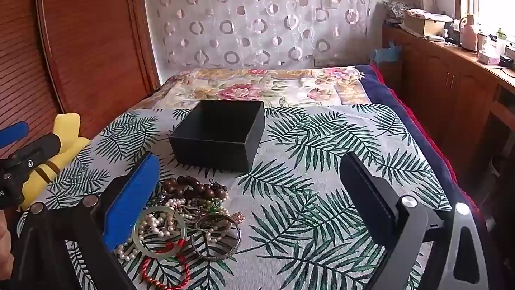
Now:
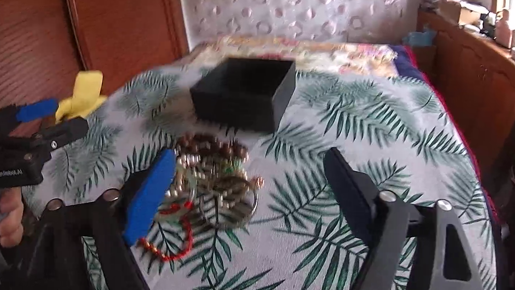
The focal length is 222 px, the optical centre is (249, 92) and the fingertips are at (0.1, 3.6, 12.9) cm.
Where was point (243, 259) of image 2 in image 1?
[235, 283]
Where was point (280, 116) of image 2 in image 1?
[253, 155]
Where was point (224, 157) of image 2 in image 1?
[207, 198]
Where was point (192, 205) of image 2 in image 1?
[184, 242]
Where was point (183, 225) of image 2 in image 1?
[179, 260]
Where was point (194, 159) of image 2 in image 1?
[180, 202]
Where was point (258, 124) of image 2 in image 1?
[234, 165]
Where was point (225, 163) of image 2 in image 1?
[208, 203]
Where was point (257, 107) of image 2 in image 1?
[232, 149]
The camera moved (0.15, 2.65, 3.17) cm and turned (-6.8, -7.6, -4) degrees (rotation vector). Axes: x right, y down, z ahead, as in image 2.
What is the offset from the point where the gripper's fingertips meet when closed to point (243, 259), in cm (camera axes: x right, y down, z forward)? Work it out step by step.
In image 1: (235, 283)
Lens distortion: too large to triangulate
Depth by eye ≈ 15.4 cm
Right of the camera ≈ -0.5 cm
Down from the camera ≈ 14.6 cm
Offset = (right, down, depth) - fingertips = (-0.5, 14.6, 15.4) - (0.1, 3.6, 12.9) = (-0.6, 11.0, 2.5) cm
Between the fingers? no
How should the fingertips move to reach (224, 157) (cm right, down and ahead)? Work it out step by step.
In image 1: (207, 198)
Lens distortion: too large to triangulate
Depth by eye ≈ 25.2 cm
Right of the camera ≈ -2.9 cm
Down from the camera ≈ 7.6 cm
Offset = (right, down, depth) - fingertips = (-2.9, 7.6, 25.2) - (0.1, 3.6, 12.9) = (-3.0, 4.0, 12.3) cm
Between the fingers? no
